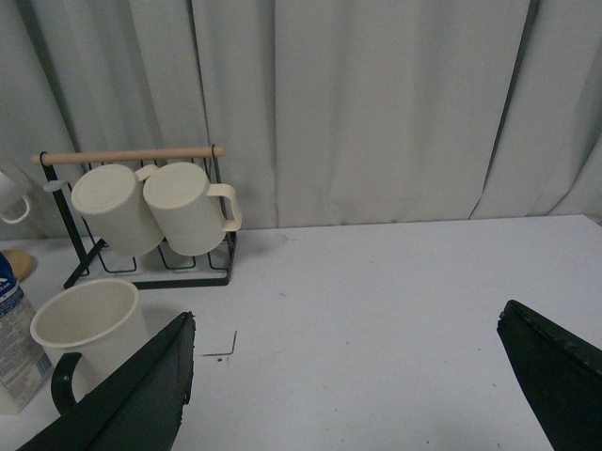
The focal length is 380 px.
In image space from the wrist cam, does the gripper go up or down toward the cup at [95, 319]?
down
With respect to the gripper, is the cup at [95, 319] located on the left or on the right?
left
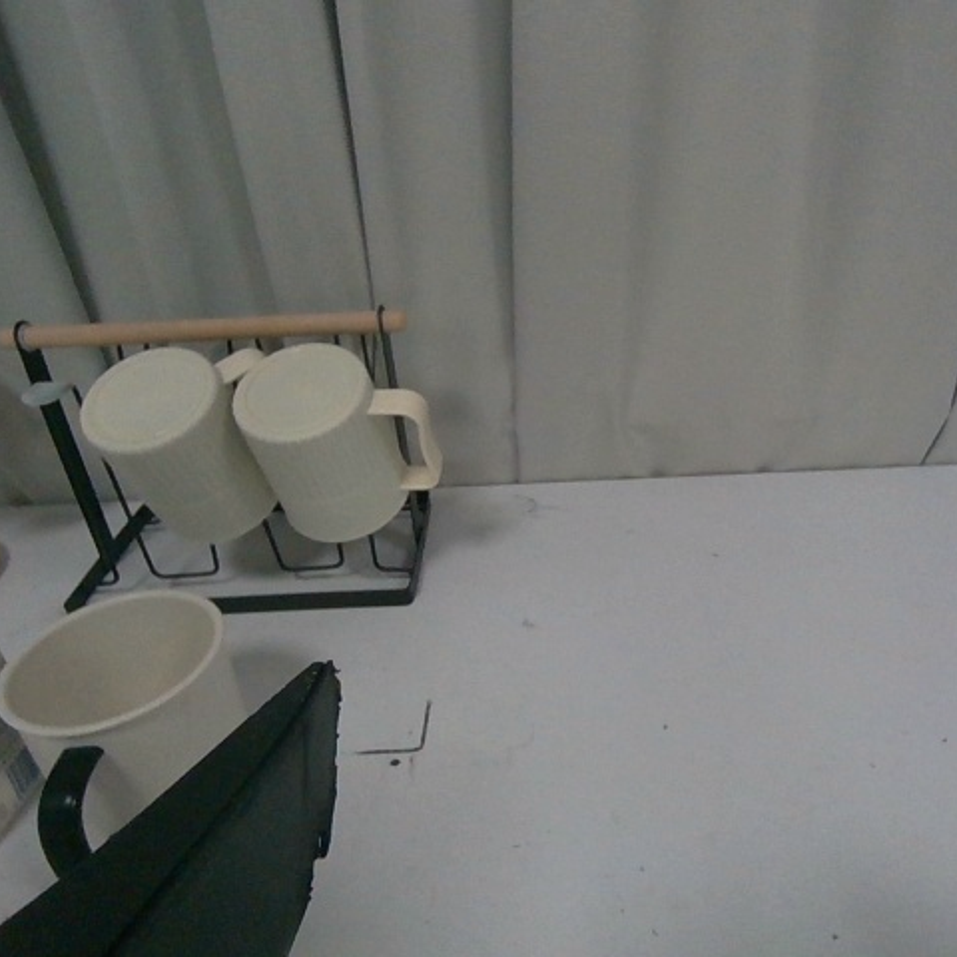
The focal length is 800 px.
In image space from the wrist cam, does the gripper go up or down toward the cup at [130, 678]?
down
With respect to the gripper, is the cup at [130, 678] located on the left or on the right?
left
